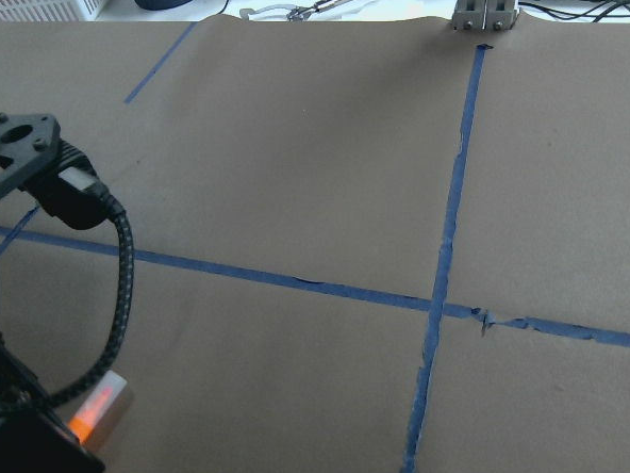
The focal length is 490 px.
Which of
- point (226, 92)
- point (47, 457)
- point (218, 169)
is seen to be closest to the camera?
point (47, 457)

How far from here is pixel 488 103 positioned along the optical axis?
0.485 meters

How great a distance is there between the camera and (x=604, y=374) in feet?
1.003

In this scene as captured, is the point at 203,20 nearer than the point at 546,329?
No

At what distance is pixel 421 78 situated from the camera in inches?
20.84

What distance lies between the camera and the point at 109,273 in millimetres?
425

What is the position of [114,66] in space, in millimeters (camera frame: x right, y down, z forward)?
(-268, -227, 656)

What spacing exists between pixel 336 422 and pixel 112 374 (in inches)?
6.43

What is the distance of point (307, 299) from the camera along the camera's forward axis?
0.375 metres

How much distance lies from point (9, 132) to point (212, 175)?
0.852 feet

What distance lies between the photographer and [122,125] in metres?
0.564

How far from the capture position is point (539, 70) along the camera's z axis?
506mm

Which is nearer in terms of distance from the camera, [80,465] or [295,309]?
[80,465]

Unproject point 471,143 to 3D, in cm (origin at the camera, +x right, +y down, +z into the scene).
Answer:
(14.5, -8.6, 45.4)

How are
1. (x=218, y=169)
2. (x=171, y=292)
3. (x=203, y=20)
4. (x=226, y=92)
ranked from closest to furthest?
(x=171, y=292), (x=218, y=169), (x=226, y=92), (x=203, y=20)

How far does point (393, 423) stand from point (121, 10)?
1015mm

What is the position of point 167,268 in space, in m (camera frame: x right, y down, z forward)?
(-0.125, 0.027, 0.418)

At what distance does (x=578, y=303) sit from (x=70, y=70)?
2.198 ft

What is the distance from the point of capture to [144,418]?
0.337 metres

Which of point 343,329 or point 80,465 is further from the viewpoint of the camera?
point 343,329

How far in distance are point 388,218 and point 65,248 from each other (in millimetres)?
294

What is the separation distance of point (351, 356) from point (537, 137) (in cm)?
26.9

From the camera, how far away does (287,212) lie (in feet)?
1.431
